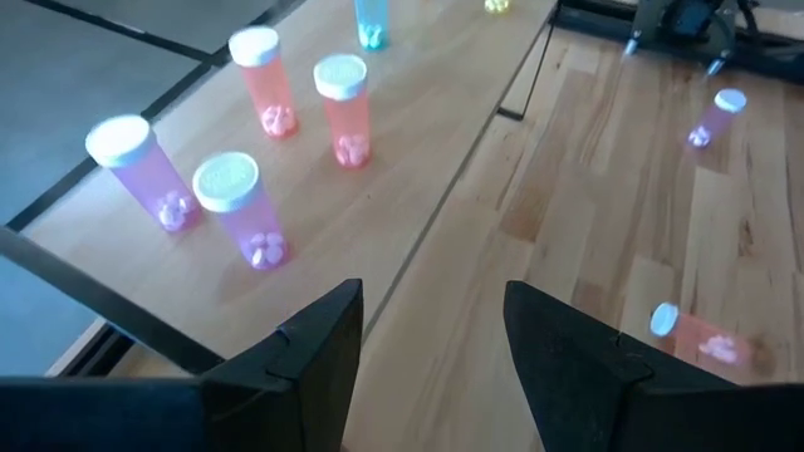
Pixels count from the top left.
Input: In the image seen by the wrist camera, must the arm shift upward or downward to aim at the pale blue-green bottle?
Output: up
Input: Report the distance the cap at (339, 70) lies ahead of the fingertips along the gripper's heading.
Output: 12.0 cm
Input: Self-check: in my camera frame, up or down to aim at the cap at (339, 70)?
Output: up
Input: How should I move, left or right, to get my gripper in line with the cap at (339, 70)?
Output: left
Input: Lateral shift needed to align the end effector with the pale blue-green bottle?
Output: left 3.5 cm
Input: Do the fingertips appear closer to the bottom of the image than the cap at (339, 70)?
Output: yes
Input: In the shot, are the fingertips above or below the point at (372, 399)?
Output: above
